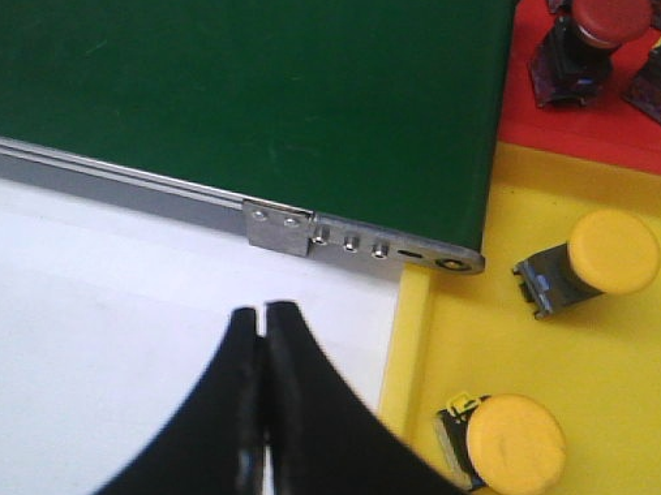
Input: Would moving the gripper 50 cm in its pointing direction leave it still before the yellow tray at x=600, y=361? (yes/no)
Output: no
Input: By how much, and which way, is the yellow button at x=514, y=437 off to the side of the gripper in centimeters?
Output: right by 9.6
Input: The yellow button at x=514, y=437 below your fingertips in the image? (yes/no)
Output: yes
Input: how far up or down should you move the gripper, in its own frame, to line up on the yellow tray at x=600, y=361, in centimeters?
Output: down by 13.4
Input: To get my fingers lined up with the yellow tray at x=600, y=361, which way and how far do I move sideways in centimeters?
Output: right by 17.1
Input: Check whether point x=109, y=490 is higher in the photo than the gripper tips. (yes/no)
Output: no
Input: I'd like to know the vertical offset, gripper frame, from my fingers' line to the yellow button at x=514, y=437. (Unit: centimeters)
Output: down by 11.2
